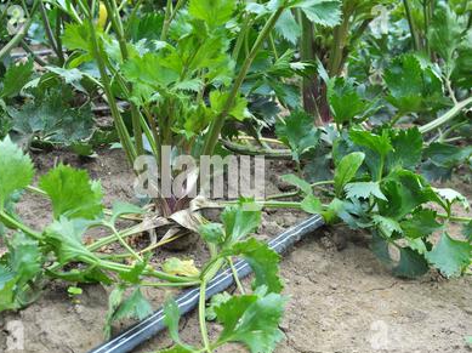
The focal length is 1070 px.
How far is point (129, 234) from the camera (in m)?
1.164
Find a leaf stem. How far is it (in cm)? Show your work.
Location: (238, 83)
Edges: (203, 153), (279, 6)
Apparent span = √((279 − 203)² + (153 − 6)²) = 165 px
True span ≈ 18.3 cm
Distance from the camera = focal length × true span / apparent span = 1070 × 18.3 / 165 = 118.7 cm
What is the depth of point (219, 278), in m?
1.125
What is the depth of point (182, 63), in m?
1.071
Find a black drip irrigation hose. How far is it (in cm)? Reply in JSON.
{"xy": [193, 297], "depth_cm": 108.4}
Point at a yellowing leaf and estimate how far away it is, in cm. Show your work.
Location: (181, 267)
Edges: (163, 265), (199, 272)
Apparent span = √((199 − 163)² + (272 − 265)²) = 37 px
True span ≈ 3.8 cm
Distance from the camera = focal length × true span / apparent span = 1070 × 3.8 / 37 = 109.9 cm
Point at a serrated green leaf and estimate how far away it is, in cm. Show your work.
Location: (252, 322)
Edges: (216, 313), (283, 334)
Apparent span = √((283 − 216)² + (334 − 313)²) = 70 px
True span ≈ 6.4 cm
Distance from the camera = focal length × true span / apparent span = 1070 × 6.4 / 70 = 97.8 cm
